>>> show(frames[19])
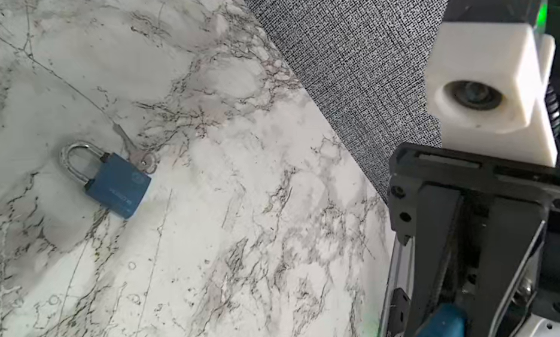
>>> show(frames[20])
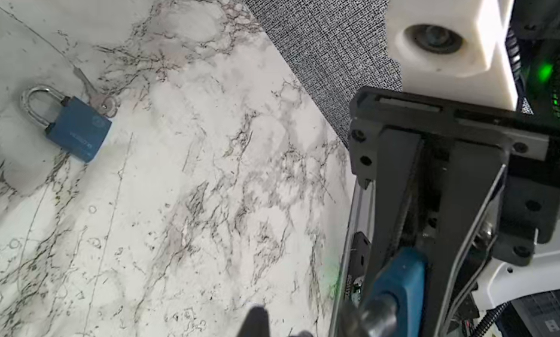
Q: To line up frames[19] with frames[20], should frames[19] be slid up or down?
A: Up.
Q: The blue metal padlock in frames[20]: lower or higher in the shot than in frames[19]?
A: Higher.
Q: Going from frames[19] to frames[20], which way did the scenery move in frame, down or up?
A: Up.
